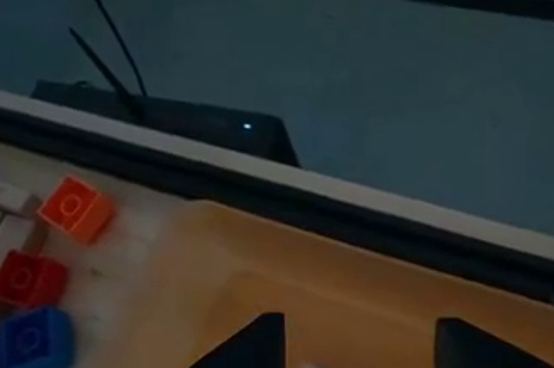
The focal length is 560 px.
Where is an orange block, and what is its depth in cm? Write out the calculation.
Pixel: (79, 210)
Edge pixels: (53, 194), (105, 226)
Size in the image = sqrt((105 - 53)^2 + (226 - 194)^2) = 61 px
Real size ≈ 3.9 cm
Depth = focal length * real size / size in the image = 560 * 3.9 / 61 = 35.8 cm
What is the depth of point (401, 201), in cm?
31.9
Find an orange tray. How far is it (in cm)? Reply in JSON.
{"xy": [237, 266], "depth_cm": 32.6}
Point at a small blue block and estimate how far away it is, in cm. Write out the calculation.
Pixel: (38, 331)
Edge pixels: (0, 341), (74, 341)
Size in the image = 74 - 0 = 74 px
Real size ≈ 4.0 cm
Depth = focal length * real size / size in the image = 560 * 4.0 / 74 = 30.3 cm
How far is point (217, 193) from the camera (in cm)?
33.9
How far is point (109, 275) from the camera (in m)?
0.345
